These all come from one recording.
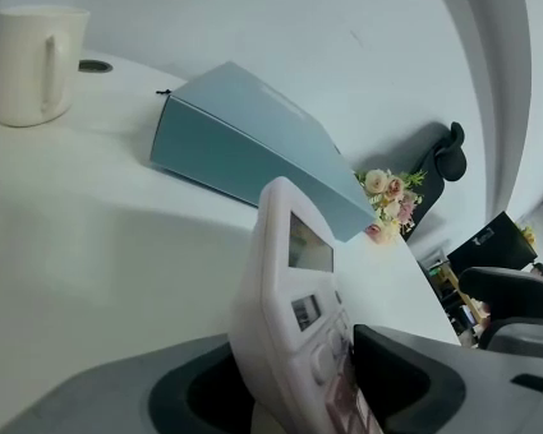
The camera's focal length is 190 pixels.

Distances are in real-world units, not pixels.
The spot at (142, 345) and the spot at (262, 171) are 0.15m apart.
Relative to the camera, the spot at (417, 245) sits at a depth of 1.58m.
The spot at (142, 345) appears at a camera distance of 0.08m.
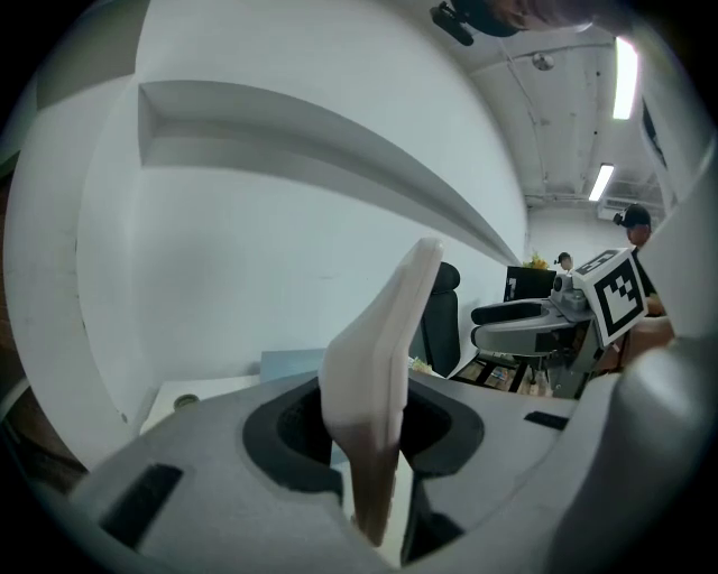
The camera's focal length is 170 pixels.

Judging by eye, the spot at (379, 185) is 0.62m from the camera.
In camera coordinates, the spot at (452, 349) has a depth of 0.92m.
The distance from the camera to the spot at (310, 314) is 0.55m.
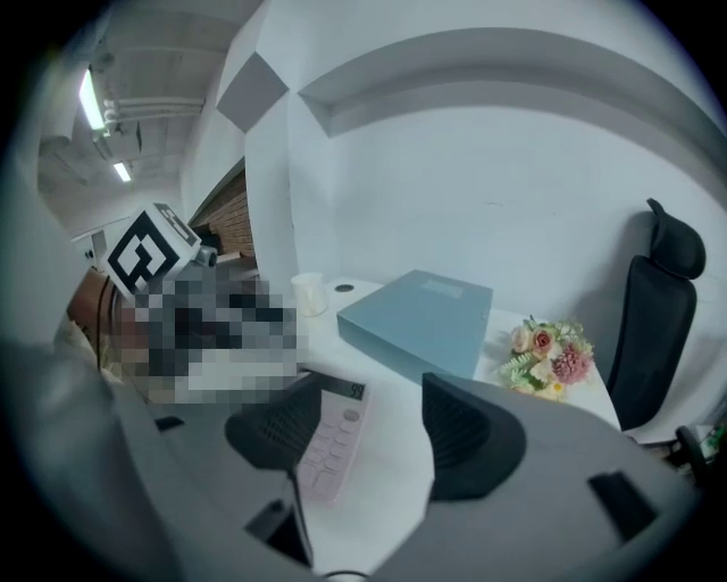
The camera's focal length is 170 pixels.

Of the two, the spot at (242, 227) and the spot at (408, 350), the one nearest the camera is the spot at (408, 350).
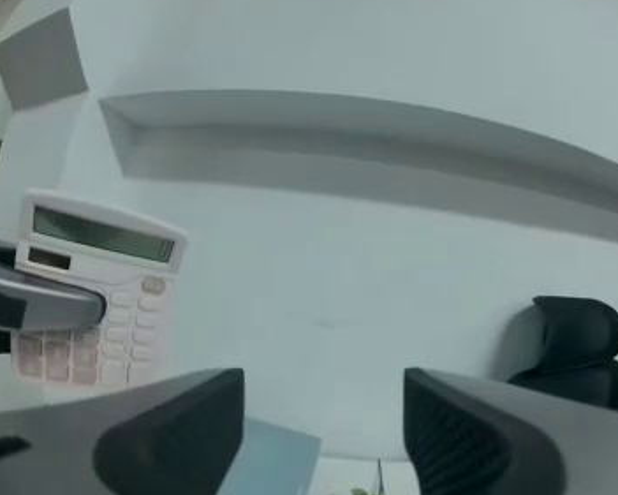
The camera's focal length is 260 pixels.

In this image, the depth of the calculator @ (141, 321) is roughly 0.17m.
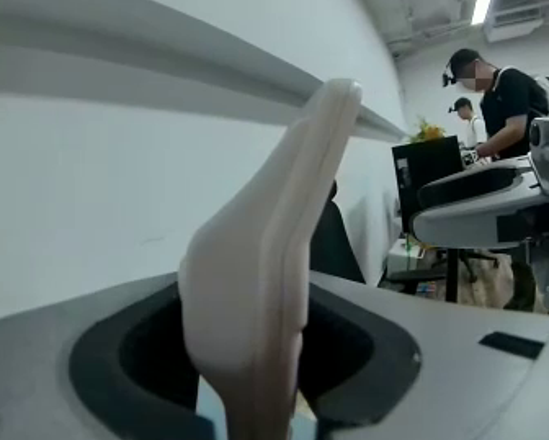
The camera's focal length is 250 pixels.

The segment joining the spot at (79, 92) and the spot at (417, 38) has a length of 5.27m.
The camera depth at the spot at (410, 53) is 4.06m.
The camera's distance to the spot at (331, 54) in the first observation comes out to 0.38m.
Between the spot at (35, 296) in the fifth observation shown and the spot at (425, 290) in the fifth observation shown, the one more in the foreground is the spot at (35, 296) in the fifth observation shown.
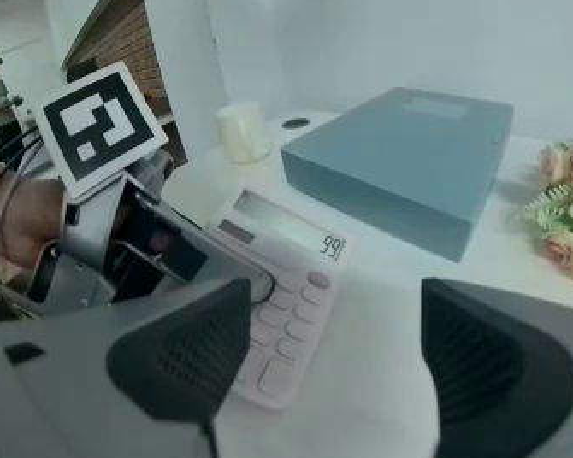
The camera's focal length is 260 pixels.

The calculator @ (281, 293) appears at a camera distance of 0.19m.
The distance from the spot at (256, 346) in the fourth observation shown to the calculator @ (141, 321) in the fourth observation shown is 0.45m.
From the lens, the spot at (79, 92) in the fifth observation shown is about 0.33m away.
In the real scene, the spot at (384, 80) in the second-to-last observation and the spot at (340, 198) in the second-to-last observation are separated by 1.94m, point to point.
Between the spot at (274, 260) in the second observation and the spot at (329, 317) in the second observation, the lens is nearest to the spot at (274, 260) in the second observation.
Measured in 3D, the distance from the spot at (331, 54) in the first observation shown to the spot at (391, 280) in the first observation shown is 0.52m.
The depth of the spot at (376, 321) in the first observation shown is 0.18m.
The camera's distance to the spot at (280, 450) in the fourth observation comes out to 0.43m.
